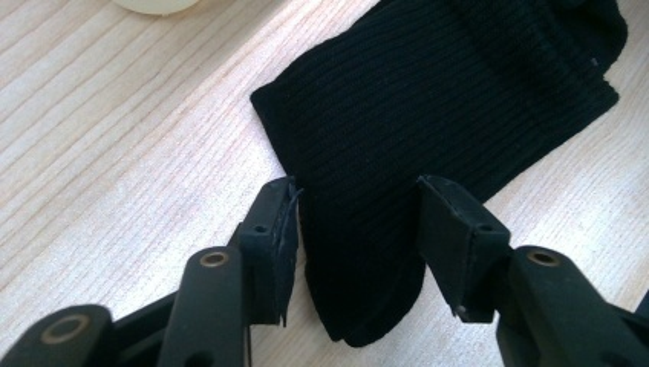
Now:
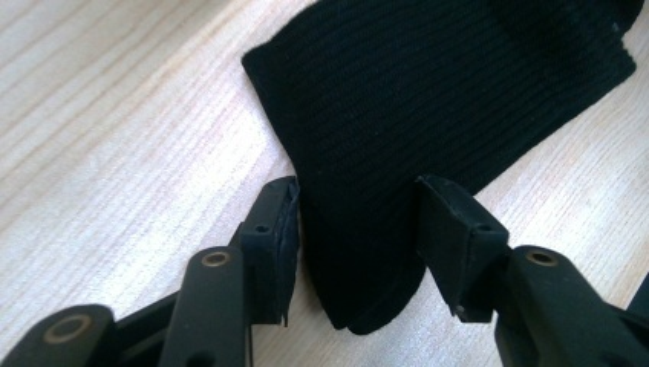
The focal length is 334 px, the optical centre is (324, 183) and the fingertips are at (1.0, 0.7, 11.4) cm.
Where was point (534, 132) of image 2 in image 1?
[522, 158]
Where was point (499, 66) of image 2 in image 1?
[487, 98]
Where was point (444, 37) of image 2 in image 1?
[435, 72]
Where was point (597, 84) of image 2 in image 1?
[579, 114]
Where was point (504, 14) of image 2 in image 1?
[487, 52]
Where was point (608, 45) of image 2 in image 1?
[588, 78]
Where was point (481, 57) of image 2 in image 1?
[469, 90]
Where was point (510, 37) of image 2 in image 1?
[494, 72]
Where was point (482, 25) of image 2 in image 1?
[468, 61]
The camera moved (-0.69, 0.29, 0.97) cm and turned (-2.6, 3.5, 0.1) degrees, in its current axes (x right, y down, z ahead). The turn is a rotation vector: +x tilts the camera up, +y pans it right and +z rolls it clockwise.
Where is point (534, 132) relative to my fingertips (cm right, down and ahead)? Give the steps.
Same point in image 1: (522, 158)
Lens distortion: small
With the camera's turn undone = (522, 158) rotated by (2.6, -3.5, -0.1) degrees = (496, 143)
Parallax in x = 496 − 534 = -38 px
Pixels from centre = 496 − 324 = 172 px
Depth = (focal length × move right − pixels from centre × move ahead) ÷ parallax = (334 × (-0.69) − 172 × 0.97) ÷ (-38) = (-230.46 − 166.84) ÷ (-38) = -397.3 ÷ (-38) = 10.5 cm
Right of the camera = (x − centre x) × depth ÷ focal length = (534 − 324) × 10.5 ÷ 334 = 6.6 cm
Down from the camera = (y − centre y) × depth ÷ focal length = (132 − 183) × 10.5 ÷ 334 = -1.6 cm
Offset = (right, down, depth) − fingertips = (6.6, -1.6, 10.5) − (1.0, 0.7, 11.4) = (5.6, -2.3, -0.9) cm
Would the fingertips close on that exact spot? no
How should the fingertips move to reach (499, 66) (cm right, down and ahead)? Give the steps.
Same point in image 1: (487, 98)
Lens distortion: small
With the camera's turn undone = (487, 98) rotated by (2.6, -3.5, -0.1) degrees = (464, 84)
Parallax in x = 464 − 499 = -35 px
Pixels from centre = 464 − 324 = 140 px
Depth = (focal length × move right − pixels from centre × move ahead) ÷ parallax = (334 × (-0.69) − 140 × 0.97) ÷ (-35) = (-230.46 − 135.8) ÷ (-35) = -366.26 ÷ (-35) = 10.5 cm
Right of the camera = (x − centre x) × depth ÷ focal length = (499 − 324) × 10.5 ÷ 334 = 5.5 cm
Down from the camera = (y − centre y) × depth ÷ focal length = (66 − 183) × 10.5 ÷ 334 = -3.7 cm
Offset = (right, down, depth) − fingertips = (5.5, -3.7, 10.5) − (1.0, 0.7, 11.4) = (4.5, -4.4, -0.9) cm
Would the fingertips close on that exact spot? no
